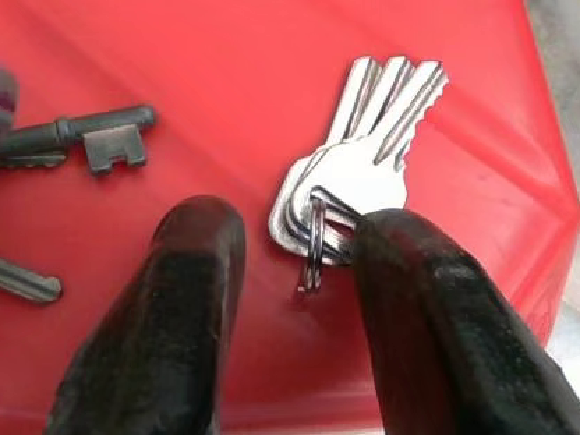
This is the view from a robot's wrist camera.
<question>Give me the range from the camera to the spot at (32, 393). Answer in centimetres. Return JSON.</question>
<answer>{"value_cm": 9.7}</answer>
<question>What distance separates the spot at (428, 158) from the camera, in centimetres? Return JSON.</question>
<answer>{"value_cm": 12.2}</answer>
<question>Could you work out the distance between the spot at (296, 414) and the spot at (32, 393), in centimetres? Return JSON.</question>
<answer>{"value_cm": 4.6}</answer>
